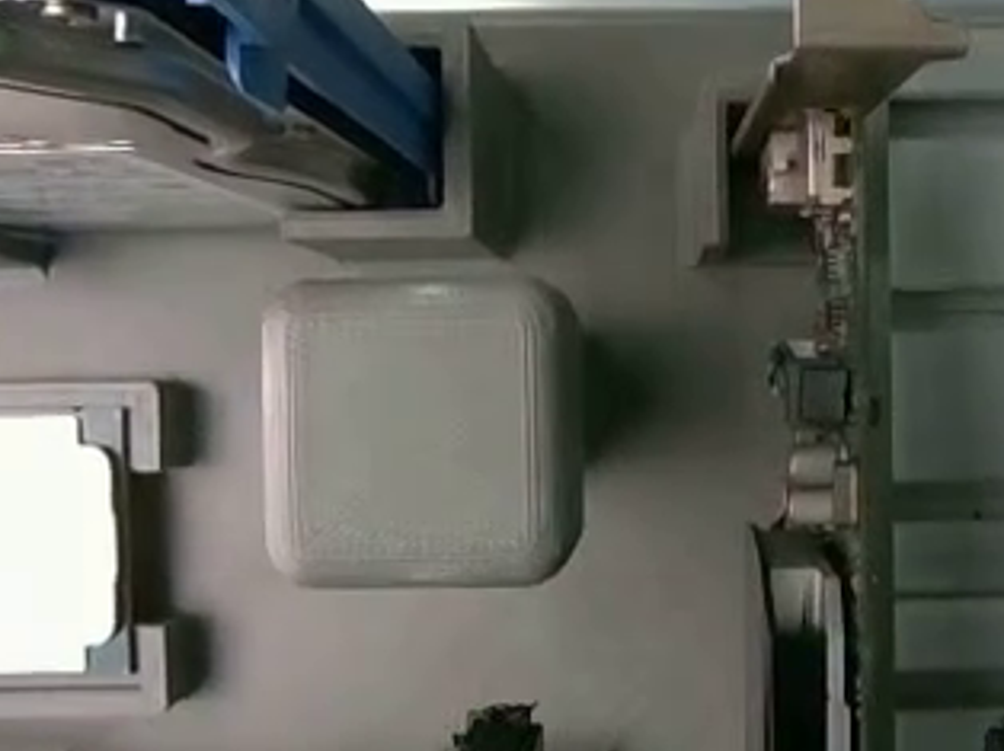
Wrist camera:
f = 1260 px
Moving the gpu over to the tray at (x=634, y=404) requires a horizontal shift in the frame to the left.
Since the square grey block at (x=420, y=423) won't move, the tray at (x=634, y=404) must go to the left in the image to meet it.
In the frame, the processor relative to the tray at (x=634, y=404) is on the left.
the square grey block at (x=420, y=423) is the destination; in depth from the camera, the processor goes closer
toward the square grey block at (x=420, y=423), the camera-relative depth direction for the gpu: closer
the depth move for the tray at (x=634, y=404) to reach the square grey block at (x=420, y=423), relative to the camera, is closer
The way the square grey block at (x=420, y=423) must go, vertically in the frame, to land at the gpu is down.
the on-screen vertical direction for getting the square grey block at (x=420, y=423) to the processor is down
